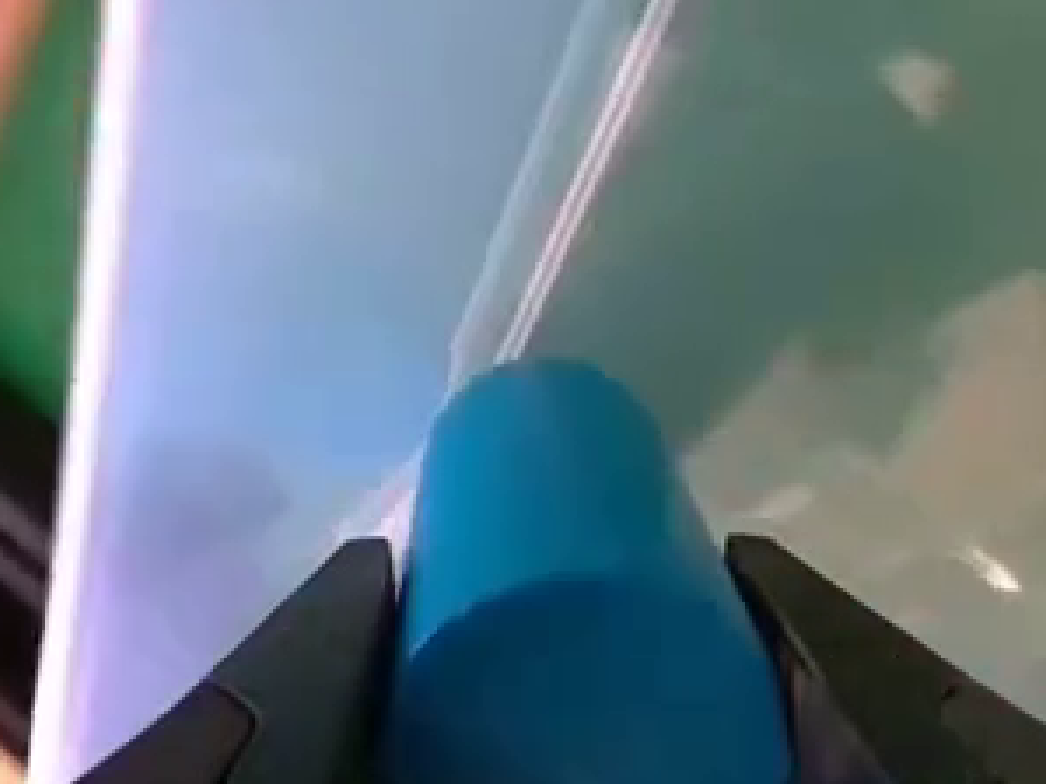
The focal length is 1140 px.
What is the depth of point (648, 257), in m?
0.124
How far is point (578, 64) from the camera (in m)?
0.116
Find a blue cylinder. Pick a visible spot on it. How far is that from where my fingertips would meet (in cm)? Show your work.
Where the fingertips would meet: pixel (550, 600), depth ≈ 11.0 cm
Blue cylinder: pixel (589, 764), depth ≈ 7.8 cm
Forward = object depth - fingertip depth = 7.8 - 11.0 = -3.2 cm
Right of the fingertips ≈ 0.0 cm
Down from the fingertips ≈ 0.6 cm
Total distance = sqrt(forward^2 + right^2 + down^2) = sqrt((-3.2)^2 + 0.0^2 + 0.6^2) = 3.3 cm
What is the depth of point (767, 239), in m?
0.117
